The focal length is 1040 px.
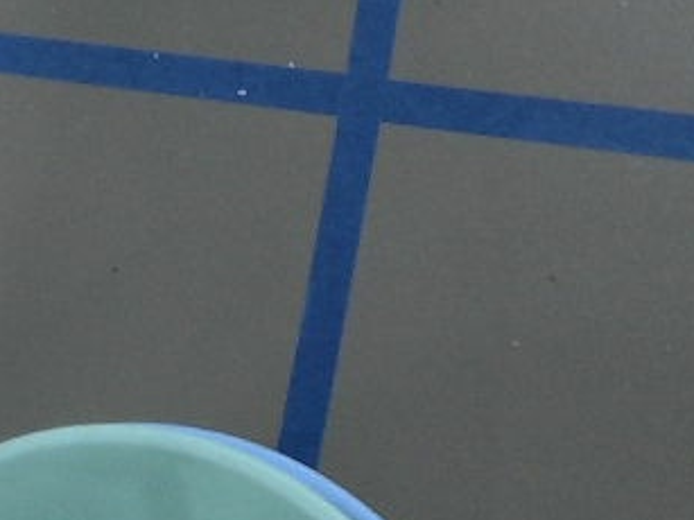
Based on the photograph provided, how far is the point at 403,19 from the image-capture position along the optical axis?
24.3 cm

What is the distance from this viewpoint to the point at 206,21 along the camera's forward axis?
0.25m

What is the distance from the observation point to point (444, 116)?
0.24 m

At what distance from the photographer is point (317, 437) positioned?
23.2 cm

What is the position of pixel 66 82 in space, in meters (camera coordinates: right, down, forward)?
(-0.068, -0.043, 0.257)

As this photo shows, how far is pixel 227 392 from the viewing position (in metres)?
0.24

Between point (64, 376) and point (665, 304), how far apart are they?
5.43 inches

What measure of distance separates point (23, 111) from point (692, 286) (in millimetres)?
162

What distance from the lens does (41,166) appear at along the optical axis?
0.26 metres

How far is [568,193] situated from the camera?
22.9 cm

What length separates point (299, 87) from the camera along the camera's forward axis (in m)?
0.24

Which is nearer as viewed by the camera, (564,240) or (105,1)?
(564,240)

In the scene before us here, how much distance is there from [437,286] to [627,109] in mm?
56

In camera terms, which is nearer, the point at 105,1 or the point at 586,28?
the point at 586,28

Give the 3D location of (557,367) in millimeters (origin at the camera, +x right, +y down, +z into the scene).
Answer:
(45, 23, 223)

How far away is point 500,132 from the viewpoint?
0.23 meters

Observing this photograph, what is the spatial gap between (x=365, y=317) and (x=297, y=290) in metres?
0.02

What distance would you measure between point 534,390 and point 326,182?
6.6 centimetres

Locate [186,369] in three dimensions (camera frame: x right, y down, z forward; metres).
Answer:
(-0.037, 0.025, 0.240)

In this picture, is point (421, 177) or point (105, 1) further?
point (105, 1)
